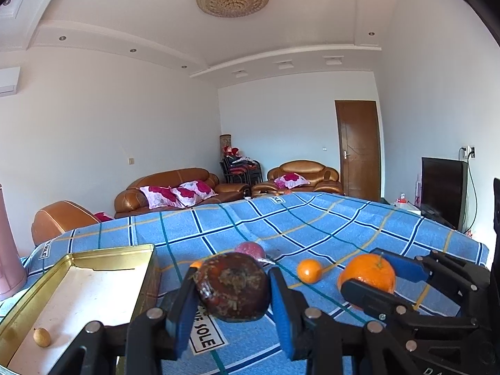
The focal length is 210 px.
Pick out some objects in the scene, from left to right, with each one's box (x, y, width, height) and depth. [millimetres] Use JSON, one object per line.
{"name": "pink and white pillow", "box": [93, 212, 21, 10], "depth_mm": 1773}
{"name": "brown leather sofa", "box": [114, 168, 135, 50], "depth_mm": 2355}
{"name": "pink and white pillow", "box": [139, 186, 45, 23], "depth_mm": 2398}
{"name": "pink and white pillow", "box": [171, 185, 32, 22], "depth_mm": 2695}
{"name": "pink and white pillow", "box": [179, 180, 38, 20], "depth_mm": 3083}
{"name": "brown leather sofa", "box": [252, 160, 92, 37], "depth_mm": 3419}
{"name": "pink and white pillow", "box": [274, 173, 36, 16], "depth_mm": 3354}
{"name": "orange tangerine", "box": [297, 259, 25, 25], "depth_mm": 268}
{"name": "brown wooden door", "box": [335, 101, 46, 100], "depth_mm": 3386}
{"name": "orange tangerine", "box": [337, 253, 59, 41], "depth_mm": 123}

